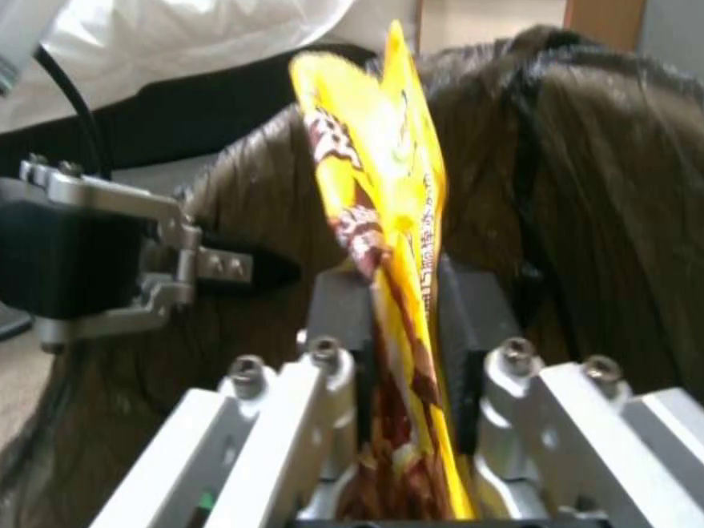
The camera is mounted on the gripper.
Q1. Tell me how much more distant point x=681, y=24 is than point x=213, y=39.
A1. Looks like 11.9 centimetres.

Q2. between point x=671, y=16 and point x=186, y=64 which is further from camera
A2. Point x=671, y=16.

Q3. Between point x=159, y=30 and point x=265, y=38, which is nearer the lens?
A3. I'd say point x=159, y=30.

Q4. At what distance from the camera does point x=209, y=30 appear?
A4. 64.1 centimetres, roughly.

